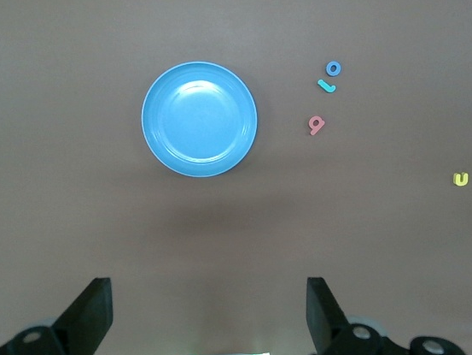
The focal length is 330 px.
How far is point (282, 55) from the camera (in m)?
0.57
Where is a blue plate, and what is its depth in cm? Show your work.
Location: (199, 113)
Edges: (142, 119), (256, 119)
Size in the image = 256 − 142 = 114 px
Actual size ≈ 19.7 cm
Distance from the camera = focal length × actual size / size in the image = 330 × 19.7 / 114 = 57.0 cm
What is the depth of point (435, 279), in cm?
66.5
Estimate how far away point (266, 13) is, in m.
0.56
